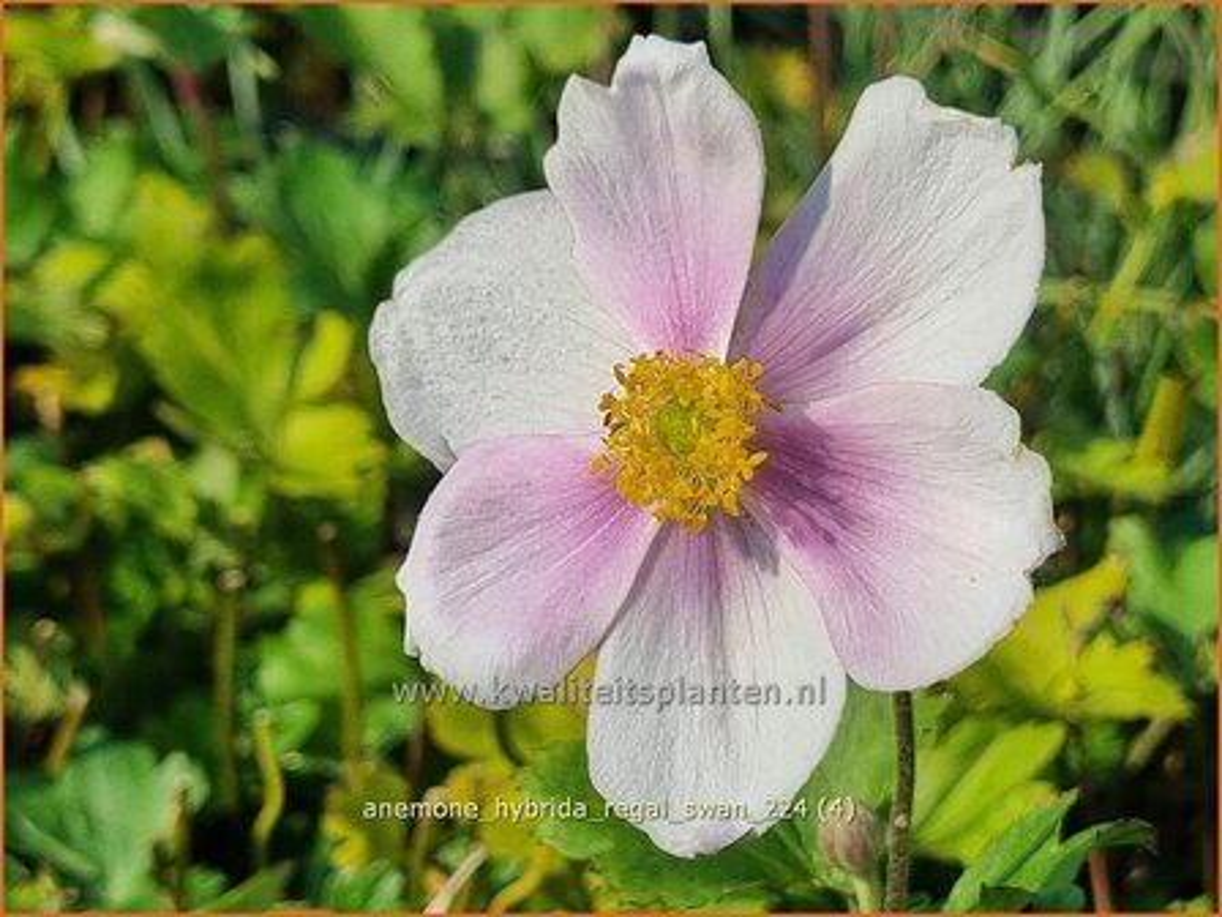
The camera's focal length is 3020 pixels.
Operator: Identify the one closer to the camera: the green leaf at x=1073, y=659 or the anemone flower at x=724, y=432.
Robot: The anemone flower.
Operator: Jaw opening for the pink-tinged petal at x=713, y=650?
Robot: ~2.4 cm.
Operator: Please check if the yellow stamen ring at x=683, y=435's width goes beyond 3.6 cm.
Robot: No.
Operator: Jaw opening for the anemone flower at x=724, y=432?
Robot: ~7.5 cm.
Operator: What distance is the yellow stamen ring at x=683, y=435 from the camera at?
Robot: ~30.2 cm.
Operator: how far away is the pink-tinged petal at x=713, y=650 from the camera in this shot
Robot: ~30.2 cm.
